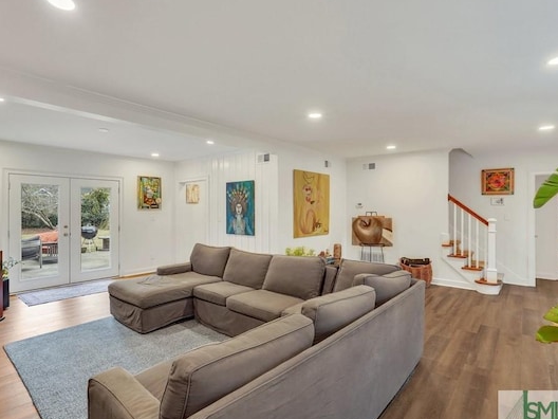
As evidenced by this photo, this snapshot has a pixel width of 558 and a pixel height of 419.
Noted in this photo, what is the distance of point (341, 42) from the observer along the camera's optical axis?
2103 millimetres

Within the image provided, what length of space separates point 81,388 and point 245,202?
376cm

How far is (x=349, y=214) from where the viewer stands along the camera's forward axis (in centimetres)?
702

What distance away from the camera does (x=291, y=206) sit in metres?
5.55

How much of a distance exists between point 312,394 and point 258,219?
166 inches

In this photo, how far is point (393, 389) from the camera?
7.50 ft

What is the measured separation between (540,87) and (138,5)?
10.9 feet

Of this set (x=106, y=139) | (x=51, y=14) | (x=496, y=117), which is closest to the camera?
(x=51, y=14)

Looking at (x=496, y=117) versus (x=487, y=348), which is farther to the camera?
(x=496, y=117)

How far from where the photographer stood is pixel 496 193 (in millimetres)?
6255

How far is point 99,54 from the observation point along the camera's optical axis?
2.20 metres

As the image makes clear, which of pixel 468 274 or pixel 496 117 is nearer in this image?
pixel 496 117

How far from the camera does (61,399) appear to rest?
2256 mm

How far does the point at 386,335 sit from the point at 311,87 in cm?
211

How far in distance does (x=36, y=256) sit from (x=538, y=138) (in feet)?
27.6

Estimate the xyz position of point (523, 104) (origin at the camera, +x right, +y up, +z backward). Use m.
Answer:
(2.53, 1.09, -3.37)

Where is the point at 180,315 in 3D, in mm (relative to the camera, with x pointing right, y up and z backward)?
(-1183, -1268, -3736)

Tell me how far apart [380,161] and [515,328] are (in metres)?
3.72

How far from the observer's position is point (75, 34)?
1.95m

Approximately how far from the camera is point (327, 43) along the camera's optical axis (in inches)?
83.2

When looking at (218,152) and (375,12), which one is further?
(218,152)

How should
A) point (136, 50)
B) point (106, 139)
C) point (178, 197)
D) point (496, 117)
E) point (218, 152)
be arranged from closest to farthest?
point (136, 50) → point (496, 117) → point (106, 139) → point (218, 152) → point (178, 197)

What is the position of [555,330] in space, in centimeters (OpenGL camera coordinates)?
(91, -40, -107)
